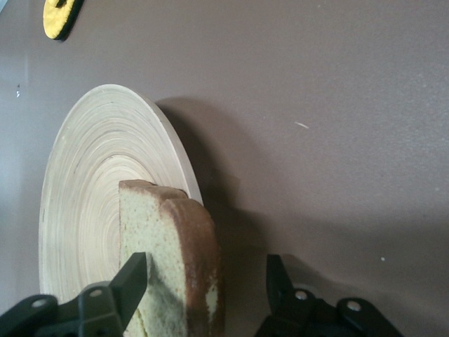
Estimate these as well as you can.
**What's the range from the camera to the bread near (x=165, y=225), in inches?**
About 5.1 inches from the camera.

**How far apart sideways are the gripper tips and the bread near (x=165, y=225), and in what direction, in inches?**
I'd say 0.7 inches left.

